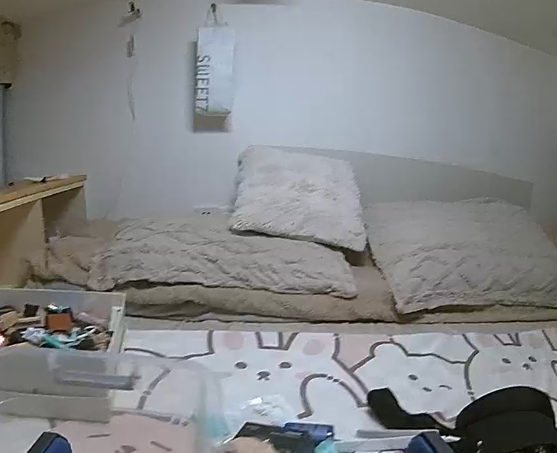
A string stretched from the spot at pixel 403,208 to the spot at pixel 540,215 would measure 0.76 metres.
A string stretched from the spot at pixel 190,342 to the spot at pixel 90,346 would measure 0.26 metres.
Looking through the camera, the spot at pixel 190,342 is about 0.81 metres away.
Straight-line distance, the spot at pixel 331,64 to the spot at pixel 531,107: 0.86 metres.
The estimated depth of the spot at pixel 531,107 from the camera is 1.39 metres.
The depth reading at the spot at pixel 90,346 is 0.59 metres.
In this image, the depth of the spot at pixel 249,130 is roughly 1.33 metres.
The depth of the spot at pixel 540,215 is 1.48 metres.
